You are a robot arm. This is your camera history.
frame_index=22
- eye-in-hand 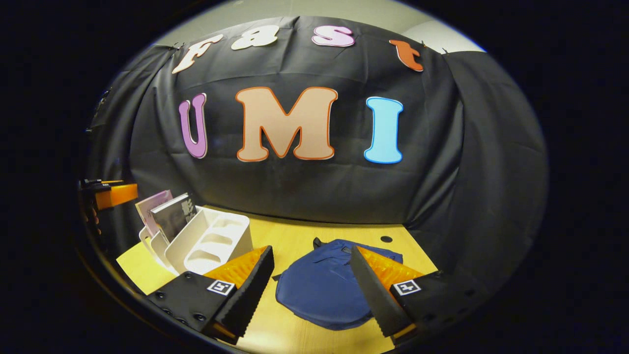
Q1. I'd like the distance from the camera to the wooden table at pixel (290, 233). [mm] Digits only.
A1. 584

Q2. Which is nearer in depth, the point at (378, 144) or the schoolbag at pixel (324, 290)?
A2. schoolbag at pixel (324, 290)

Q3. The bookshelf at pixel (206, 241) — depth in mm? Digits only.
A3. 283

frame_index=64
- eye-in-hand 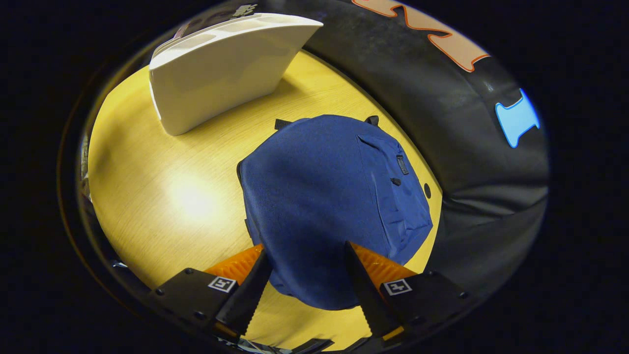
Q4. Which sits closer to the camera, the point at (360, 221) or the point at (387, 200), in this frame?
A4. point at (360, 221)

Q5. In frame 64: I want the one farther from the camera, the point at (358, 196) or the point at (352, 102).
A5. point at (352, 102)

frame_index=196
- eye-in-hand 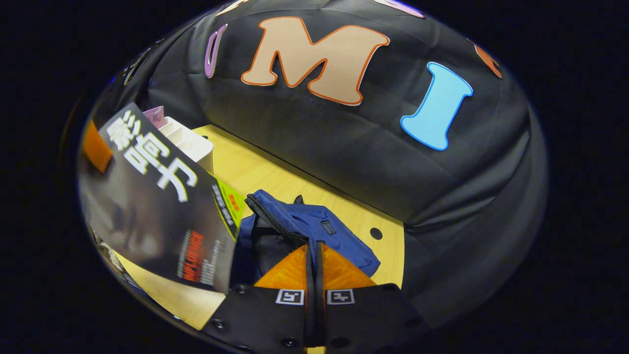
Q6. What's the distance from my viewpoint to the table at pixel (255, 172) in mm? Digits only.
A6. 526

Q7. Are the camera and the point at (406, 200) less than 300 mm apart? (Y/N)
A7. N

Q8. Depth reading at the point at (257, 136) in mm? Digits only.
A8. 543

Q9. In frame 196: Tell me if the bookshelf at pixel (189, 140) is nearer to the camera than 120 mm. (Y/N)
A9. N

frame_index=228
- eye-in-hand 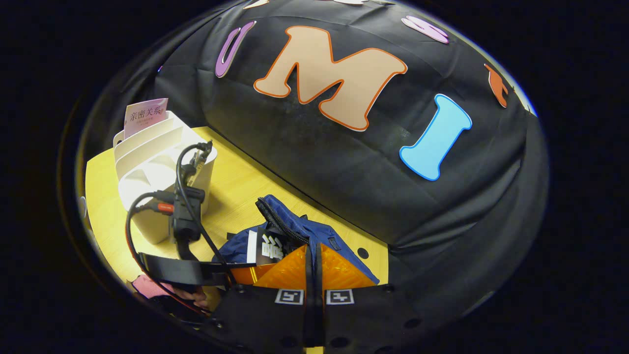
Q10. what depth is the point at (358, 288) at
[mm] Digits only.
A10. 64

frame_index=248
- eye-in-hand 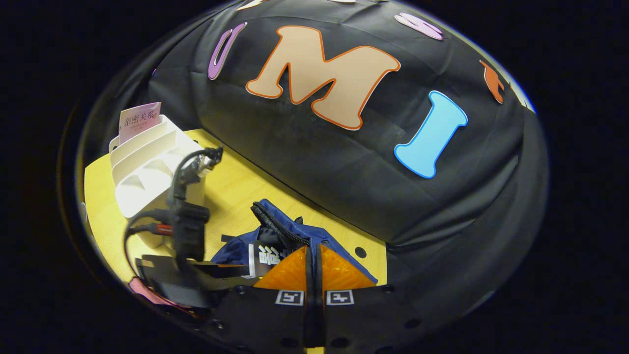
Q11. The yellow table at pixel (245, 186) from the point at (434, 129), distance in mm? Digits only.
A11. 610

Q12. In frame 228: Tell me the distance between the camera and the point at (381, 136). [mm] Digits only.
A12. 358

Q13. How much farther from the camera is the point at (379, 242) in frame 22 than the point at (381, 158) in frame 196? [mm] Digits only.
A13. 153

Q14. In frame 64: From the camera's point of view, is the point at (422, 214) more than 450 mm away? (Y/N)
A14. N

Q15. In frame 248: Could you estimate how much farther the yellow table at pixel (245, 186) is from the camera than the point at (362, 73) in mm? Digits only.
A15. 222

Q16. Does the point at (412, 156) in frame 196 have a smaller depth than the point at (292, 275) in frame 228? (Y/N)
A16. N

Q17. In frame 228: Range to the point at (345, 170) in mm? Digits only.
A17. 446

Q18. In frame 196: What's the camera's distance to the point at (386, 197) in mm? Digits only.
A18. 470

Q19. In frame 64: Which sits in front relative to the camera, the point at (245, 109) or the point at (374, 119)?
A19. point at (245, 109)

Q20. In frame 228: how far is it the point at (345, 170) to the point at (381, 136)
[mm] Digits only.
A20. 151

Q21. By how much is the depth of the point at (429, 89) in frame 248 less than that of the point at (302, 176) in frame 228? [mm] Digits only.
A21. 270

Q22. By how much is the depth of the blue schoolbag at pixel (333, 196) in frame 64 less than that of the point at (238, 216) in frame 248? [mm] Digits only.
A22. 204

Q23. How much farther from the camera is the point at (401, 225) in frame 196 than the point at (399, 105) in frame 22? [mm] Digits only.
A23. 73

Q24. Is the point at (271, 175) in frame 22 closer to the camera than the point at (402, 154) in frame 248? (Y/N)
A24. N

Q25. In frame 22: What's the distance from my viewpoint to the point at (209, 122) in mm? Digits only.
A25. 477

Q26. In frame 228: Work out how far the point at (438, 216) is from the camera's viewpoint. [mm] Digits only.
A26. 386

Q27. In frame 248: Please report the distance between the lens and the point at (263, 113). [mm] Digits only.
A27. 427

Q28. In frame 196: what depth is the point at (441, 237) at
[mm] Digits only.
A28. 444

